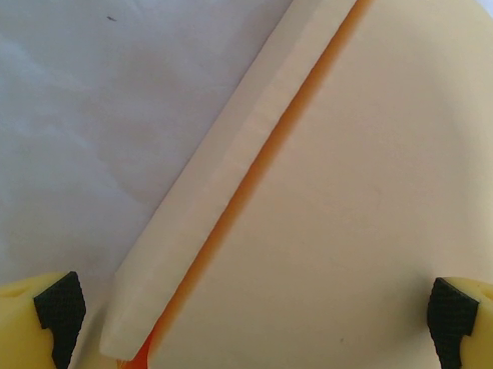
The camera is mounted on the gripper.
(1) Gripper needs to face the box at pixel x=389, y=189. What's the shift across and up/down? Give it in cm. Tell me briefly.
Solution: 3.0 cm to the right and 2.6 cm up, then it's aligned.
(2) How far ahead of the fingertips is the box at pixel x=389, y=189, measured along the gripper's pointing direction? Give it in cm. Tell me briefly.
Solution: 0.6 cm along the approach axis.
